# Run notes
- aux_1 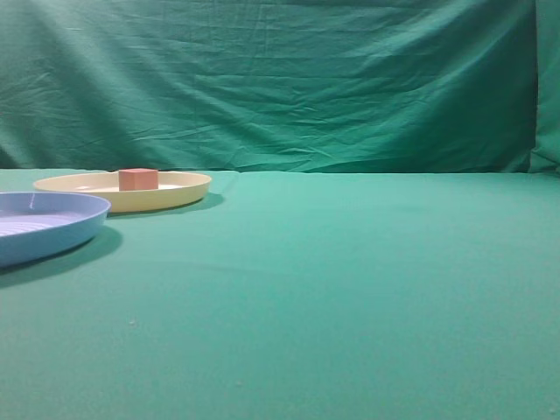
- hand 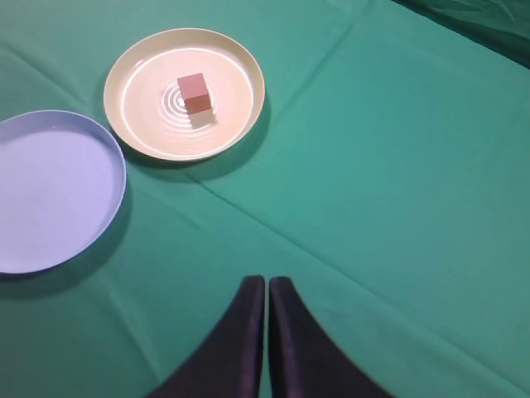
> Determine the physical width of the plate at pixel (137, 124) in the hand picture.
The physical width of the plate at pixel (137, 124) in the hand picture comes out to 195 mm.
